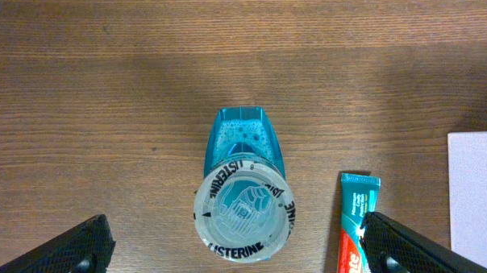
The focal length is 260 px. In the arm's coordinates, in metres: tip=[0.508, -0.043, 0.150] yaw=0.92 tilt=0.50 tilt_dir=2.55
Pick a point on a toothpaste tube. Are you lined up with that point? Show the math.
Toothpaste tube: pixel (360, 186)
Spot straight below the gripper: (237, 227)
Offset right in the picture ≈ 0.110 m
Offset up in the picture ≈ -0.007 m (as if seen from straight overhead; perspective puts the point's pixel above the landing spot)
Picture right, in the arm's axes = (cos(yaw), sin(yaw)) = (cos(0.92), sin(0.92)) = (0.606, 0.796)
Picture up, in the arm's axes = (-sin(yaw), cos(yaw)) = (-0.796, 0.606)
Move = offset right × picture right + offset up × picture up = 0.110 × (0.606, 0.796) + (-0.007) × (-0.796, 0.606) = (0.072, 0.083) m
New position = tip + move = (0.508, -0.043) + (0.072, 0.083) = (0.580, 0.040) m
Distance to move = √(0.072² + 0.083²) = 0.110 m
Lined up (within 0.02 m)? 0.110 ≥ 0.02, so no
